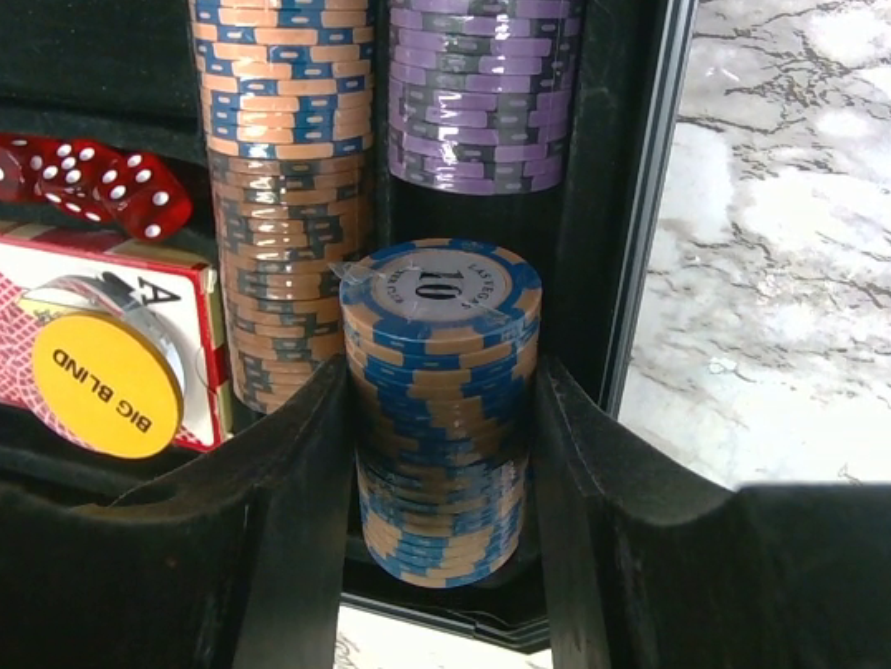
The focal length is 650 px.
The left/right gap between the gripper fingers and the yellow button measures ten centimetres left.
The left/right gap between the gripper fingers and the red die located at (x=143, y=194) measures eight centimetres left.
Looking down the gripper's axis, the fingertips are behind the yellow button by two centimetres.
